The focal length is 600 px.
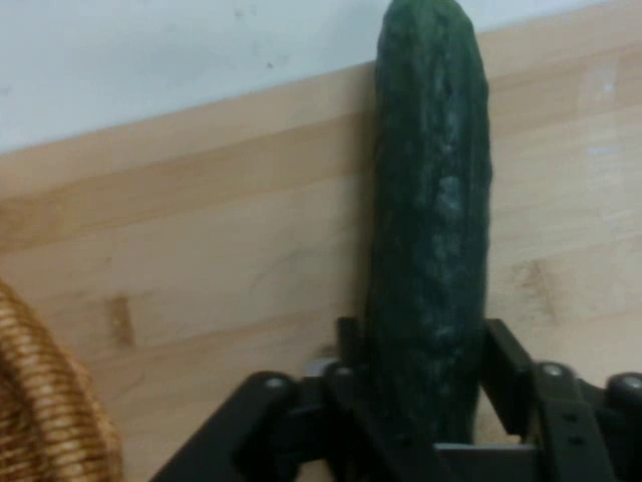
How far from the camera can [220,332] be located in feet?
0.70

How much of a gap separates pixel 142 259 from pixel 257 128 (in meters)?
0.06

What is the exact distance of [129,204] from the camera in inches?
8.82

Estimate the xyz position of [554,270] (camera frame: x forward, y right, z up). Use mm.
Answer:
(208, 79, -10)

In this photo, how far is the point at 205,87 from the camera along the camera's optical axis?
23.2 cm

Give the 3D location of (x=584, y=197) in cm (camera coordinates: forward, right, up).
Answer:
(21.1, 9.1, 1.5)

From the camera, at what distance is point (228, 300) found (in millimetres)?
215

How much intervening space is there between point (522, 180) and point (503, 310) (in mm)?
46

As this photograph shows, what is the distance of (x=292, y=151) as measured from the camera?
222 mm

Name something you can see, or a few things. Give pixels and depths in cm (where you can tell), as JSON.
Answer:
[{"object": "board", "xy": [202, 261], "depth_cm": 21.8}, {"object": "cucumber", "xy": [431, 202]}]

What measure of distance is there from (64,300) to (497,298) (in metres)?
0.15

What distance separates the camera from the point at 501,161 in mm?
216

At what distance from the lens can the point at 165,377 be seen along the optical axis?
21.2 centimetres

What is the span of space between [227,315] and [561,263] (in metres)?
0.12

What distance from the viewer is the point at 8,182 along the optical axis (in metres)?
0.23
